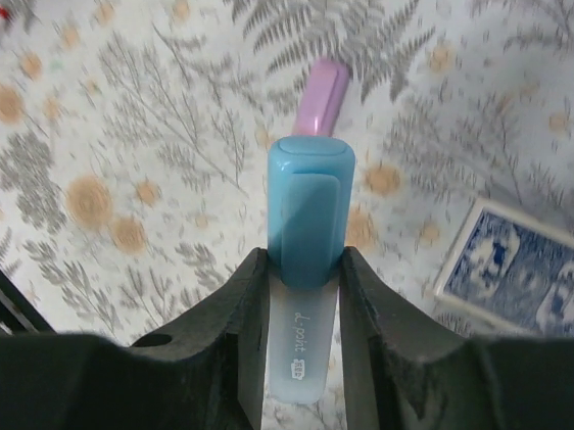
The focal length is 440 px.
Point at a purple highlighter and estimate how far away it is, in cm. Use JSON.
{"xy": [329, 73], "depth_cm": 27.2}
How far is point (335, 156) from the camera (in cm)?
11.5
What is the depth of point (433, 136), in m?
0.274
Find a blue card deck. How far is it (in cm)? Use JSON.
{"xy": [527, 279], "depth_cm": 25.3}
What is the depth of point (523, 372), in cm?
3.1
